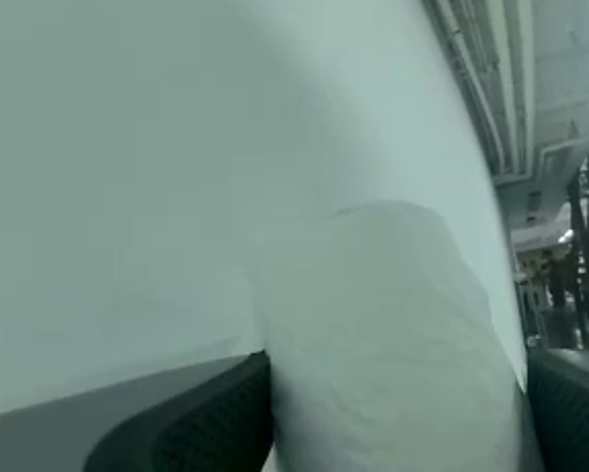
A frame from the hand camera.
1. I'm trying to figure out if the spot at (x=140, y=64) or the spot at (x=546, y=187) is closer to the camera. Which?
the spot at (x=140, y=64)
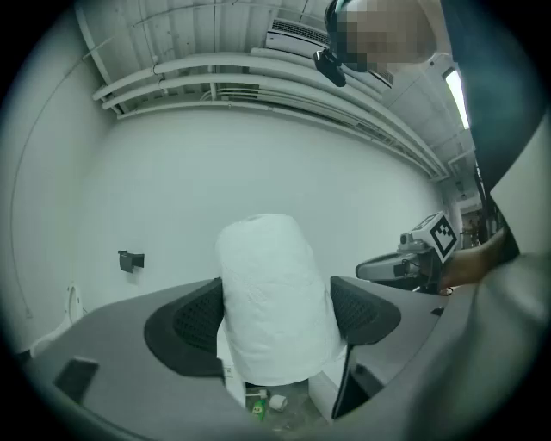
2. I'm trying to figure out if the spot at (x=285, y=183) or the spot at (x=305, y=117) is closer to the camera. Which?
the spot at (x=285, y=183)
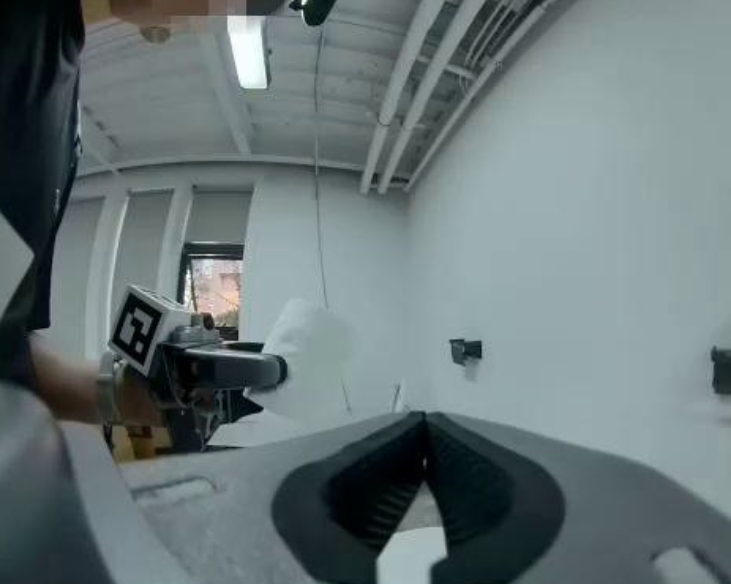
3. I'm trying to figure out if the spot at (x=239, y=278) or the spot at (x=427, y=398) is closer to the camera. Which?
the spot at (x=427, y=398)
